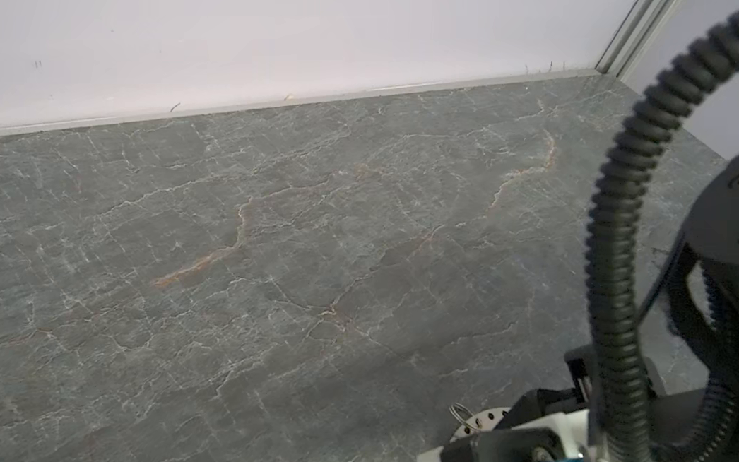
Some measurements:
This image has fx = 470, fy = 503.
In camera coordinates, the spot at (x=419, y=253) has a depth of 17 inches.
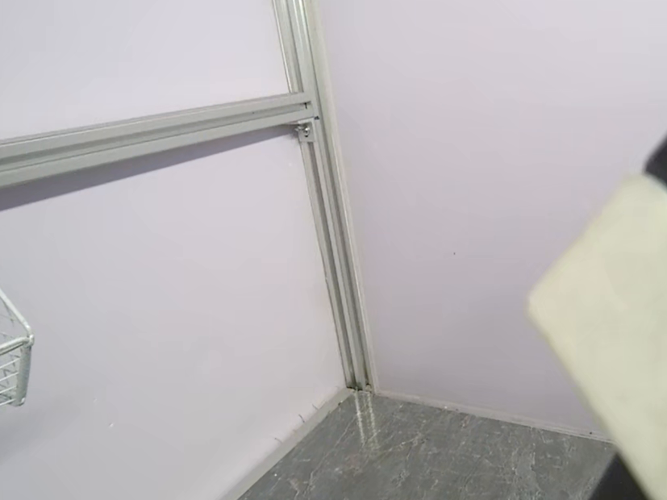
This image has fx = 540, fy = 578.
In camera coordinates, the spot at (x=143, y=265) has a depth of 24 inches.
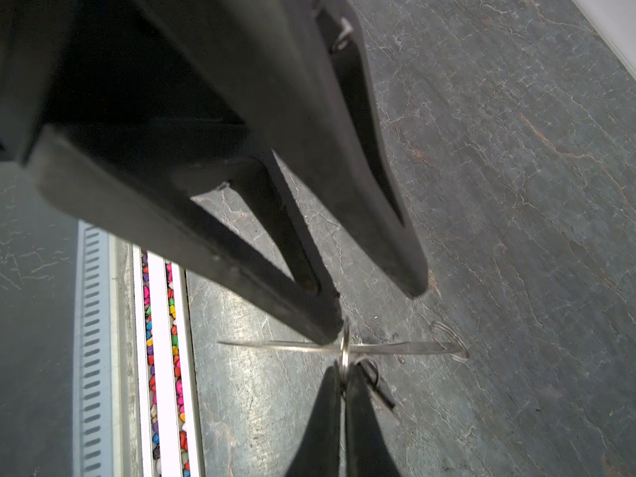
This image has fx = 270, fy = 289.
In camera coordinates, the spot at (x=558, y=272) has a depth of 12 inches.
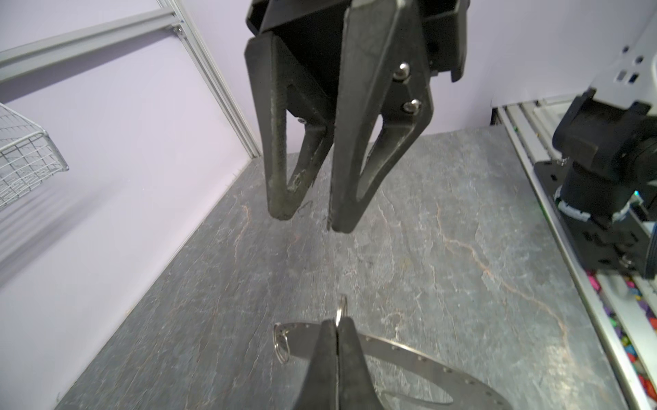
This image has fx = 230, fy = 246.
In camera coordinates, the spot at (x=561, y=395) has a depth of 8 inches.
